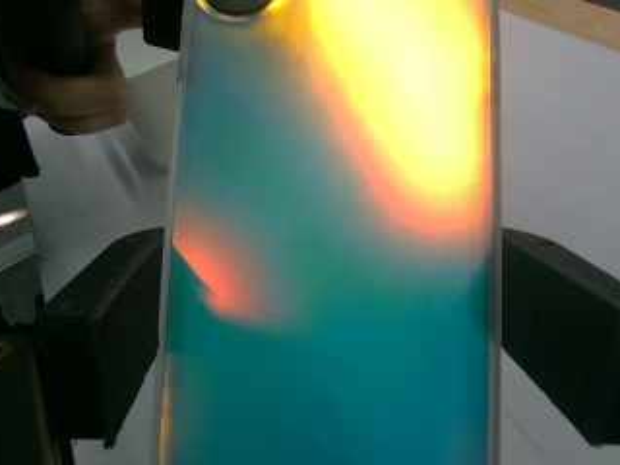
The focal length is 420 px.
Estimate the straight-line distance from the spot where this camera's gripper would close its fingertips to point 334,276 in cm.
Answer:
3.0

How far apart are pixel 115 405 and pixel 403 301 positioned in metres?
0.05

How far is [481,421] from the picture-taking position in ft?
0.27

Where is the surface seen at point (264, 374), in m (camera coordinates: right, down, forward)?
(-0.009, 0.027, 0.080)

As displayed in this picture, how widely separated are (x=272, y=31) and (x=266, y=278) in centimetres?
5.0

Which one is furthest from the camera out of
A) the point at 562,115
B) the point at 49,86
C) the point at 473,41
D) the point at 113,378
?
the point at 562,115

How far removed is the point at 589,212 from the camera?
27.8 centimetres

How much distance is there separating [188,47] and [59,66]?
139 mm

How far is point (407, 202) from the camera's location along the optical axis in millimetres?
85

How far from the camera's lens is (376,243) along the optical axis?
0.08 meters

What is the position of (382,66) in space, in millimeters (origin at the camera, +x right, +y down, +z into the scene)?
(15, -34, 86)

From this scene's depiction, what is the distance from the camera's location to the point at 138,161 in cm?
37.1

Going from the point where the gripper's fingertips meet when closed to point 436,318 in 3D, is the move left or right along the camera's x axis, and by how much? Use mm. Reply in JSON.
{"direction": "right", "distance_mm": 22}

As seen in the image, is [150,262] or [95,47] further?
[95,47]

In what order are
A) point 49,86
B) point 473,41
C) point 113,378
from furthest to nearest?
point 49,86, point 473,41, point 113,378

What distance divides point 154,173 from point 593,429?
0.35 metres

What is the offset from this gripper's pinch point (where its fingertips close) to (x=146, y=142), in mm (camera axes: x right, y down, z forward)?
(-133, -78, 215)

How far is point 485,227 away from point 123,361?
7.1cm

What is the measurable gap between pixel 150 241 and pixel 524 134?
12.79 inches

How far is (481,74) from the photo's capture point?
88 millimetres

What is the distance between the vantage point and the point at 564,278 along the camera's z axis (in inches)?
2.95

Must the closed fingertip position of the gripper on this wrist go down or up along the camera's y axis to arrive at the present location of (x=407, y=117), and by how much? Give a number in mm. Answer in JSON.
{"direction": "up", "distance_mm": 30}

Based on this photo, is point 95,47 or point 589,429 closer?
point 589,429

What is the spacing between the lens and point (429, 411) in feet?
0.27

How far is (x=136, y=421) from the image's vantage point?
0.23 metres

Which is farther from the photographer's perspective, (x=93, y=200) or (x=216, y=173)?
(x=93, y=200)

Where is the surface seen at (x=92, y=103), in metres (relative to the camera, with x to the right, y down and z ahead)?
(-0.102, -0.061, 0.192)
